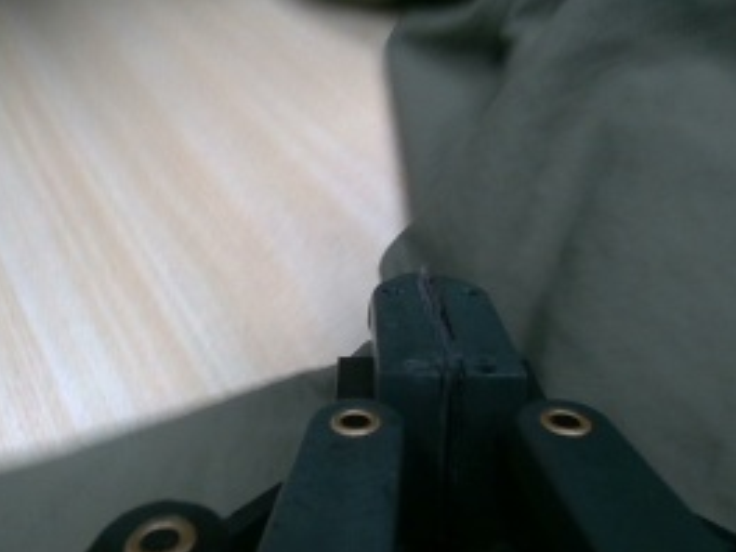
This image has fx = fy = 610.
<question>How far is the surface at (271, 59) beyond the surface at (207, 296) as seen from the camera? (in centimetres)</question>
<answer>~5.1 cm</answer>
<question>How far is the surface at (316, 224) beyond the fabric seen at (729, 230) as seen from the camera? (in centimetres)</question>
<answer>~4.6 cm</answer>
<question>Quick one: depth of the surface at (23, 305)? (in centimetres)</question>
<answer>~14.8 cm</answer>
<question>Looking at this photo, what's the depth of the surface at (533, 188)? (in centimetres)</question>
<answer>~13.4 cm</answer>
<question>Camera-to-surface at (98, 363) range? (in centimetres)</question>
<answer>~14.0 cm</answer>
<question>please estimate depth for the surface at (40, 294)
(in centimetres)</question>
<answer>~15.0 cm</answer>
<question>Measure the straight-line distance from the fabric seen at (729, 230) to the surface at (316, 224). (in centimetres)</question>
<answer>~9.5 cm</answer>
